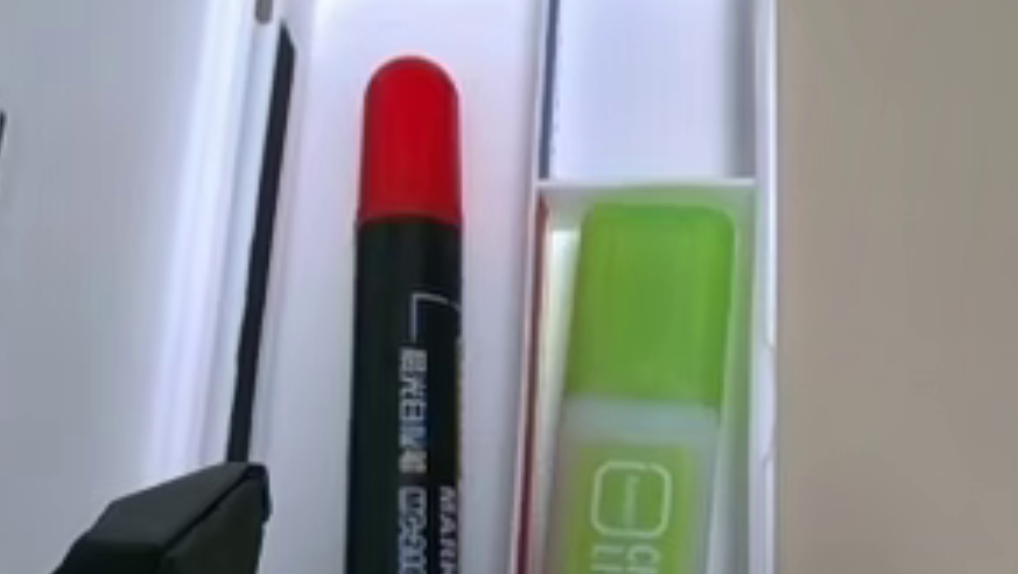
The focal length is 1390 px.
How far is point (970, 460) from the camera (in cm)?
21.8
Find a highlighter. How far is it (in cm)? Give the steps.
Pixel: (655, 267)
Endpoints: (544, 550), (705, 565)
Size in pixels = √((705 - 544)² + (565 - 550)²) = 162 px
True size ≈ 2.4 cm
Distance = focal length × true size / size in pixels = 1390 × 2.4 / 162 = 20.6 cm
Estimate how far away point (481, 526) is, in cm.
22.0
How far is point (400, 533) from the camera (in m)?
0.209
